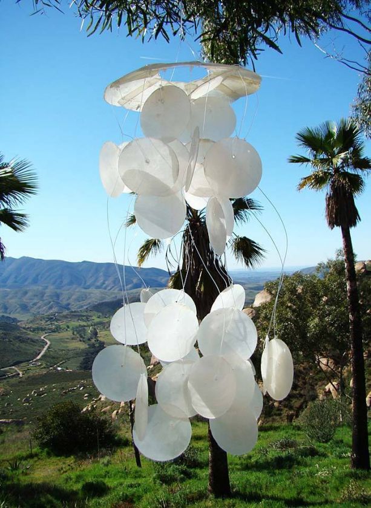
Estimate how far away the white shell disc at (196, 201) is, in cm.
141.7
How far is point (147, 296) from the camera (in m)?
1.40
